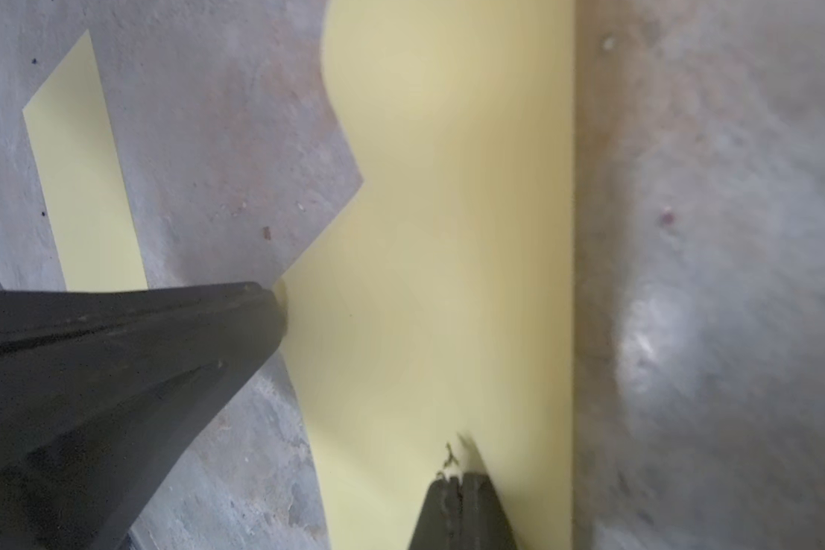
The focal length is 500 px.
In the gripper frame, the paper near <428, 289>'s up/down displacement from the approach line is 3.2 cm up.
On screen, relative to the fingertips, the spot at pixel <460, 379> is higher.
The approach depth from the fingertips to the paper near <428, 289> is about 1.8 cm.
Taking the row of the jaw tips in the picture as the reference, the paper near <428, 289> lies above it.
